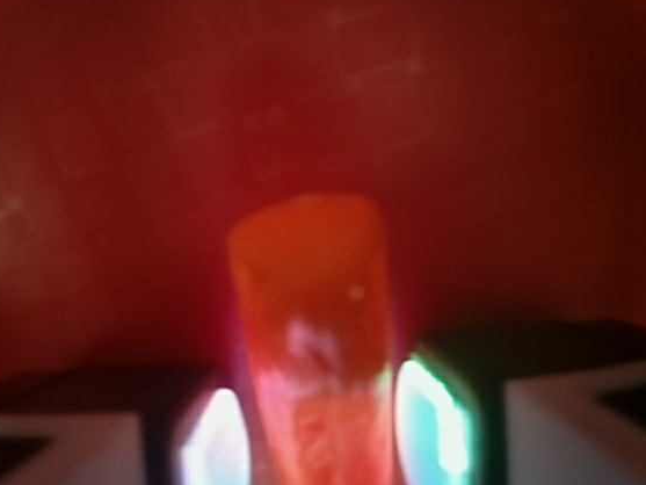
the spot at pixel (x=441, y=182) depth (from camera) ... 2.5 inches
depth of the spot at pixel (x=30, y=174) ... 2.3 inches
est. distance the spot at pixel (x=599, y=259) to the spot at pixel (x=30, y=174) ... 4.0 inches
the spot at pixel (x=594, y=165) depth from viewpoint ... 2.6 inches
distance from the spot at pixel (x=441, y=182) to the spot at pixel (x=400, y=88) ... 0.7 inches
